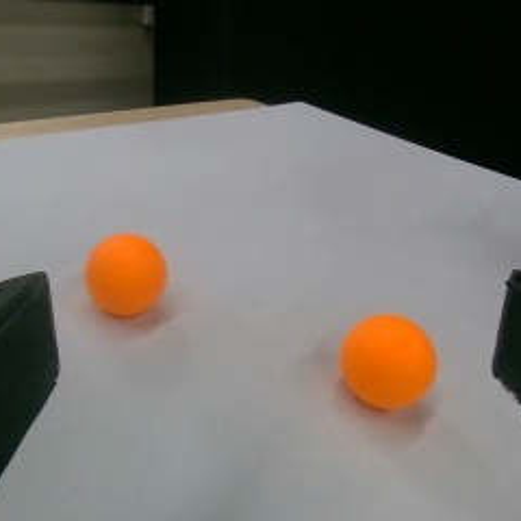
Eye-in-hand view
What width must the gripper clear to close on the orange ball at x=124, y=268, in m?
I'd estimate 0.04 meters.

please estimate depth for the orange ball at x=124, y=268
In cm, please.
Roughly 22 centimeters.

